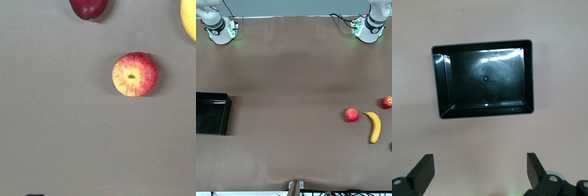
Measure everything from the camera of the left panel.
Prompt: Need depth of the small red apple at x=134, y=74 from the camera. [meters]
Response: 0.580 meters

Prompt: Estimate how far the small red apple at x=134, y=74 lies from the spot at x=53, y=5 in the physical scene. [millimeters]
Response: 193 millimeters

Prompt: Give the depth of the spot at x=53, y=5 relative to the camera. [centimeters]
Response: 65.8 centimeters

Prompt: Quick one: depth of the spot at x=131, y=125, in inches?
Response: 26.1 inches

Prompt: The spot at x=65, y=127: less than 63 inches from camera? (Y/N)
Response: Y

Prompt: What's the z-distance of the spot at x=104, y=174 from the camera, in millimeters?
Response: 692 millimeters

